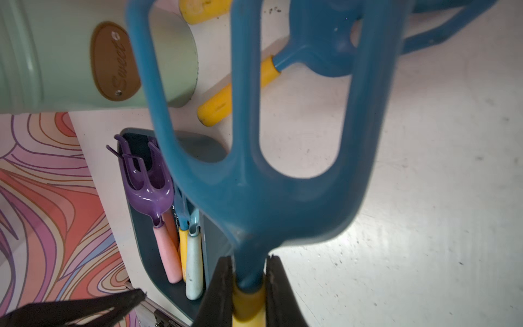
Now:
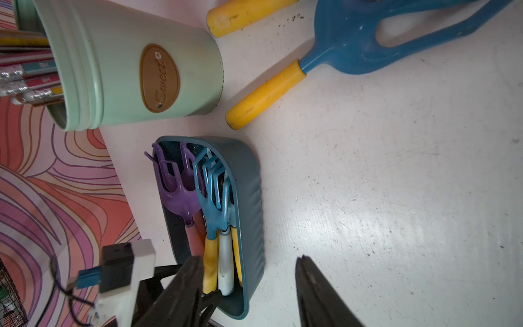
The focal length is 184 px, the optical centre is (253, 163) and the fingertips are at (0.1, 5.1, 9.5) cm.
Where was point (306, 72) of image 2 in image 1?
[280, 70]
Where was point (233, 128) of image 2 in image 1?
[205, 124]
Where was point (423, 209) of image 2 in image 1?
[389, 222]
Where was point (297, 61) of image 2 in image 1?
[271, 57]
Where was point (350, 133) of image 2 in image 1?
[323, 139]
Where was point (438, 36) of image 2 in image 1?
[411, 42]
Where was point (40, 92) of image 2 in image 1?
out of view
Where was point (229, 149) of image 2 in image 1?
[198, 146]
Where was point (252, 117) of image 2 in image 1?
[225, 114]
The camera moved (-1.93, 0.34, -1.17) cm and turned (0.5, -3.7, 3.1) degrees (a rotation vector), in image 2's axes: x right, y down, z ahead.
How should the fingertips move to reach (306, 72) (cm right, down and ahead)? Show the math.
Match in image 1: (280, 70)
Lens distortion: small
Without the rotation = (280, 70) rotated by (-0.5, 3.7, -3.1) degrees = (287, 69)
Shift in x = 287 - 306 = -19 px
Pixels from centre = 287 - 253 = 34 px
Depth = (focal length × move right - pixels from centre × move ahead) / shift = (184 × (-1.93) - 34 × (-1.17)) / (-19) = (-355.12 - (-39.78)) / (-19) = -315.34 / (-19) = 16.6 cm
Right of the camera ≈ 4.8 cm
Down from the camera ≈ -7.7 cm
Offset = (right, down, depth) - fingertips = (4.8, -7.7, 16.6) - (0.1, 5.1, 9.5) = (4.7, -12.8, 7.1) cm
Would closing now pinch that exact spot? no
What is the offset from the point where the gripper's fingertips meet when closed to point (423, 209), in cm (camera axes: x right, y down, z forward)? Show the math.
Match in image 1: (389, 222)
Lens distortion: small
Without the rotation = (389, 222) rotated by (-0.5, 3.7, -3.1) degrees = (412, 219)
Shift in x = 412 - 423 = -11 px
Pixels from centre = 412 - 253 = 159 px
Depth = (focal length × move right - pixels from centre × move ahead) / shift = (184 × (-1.93) - 159 × (-1.17)) / (-11) = (-355.12 - (-186.03)) / (-11) = -169.09 / (-11) = 15.4 cm
Right of the camera ≈ 14.3 cm
Down from the camera ≈ 3.7 cm
Offset = (right, down, depth) - fingertips = (14.3, 3.7, 15.4) - (0.1, 5.1, 9.5) = (14.2, -1.4, 5.9) cm
Would closing now pinch that exact spot? no
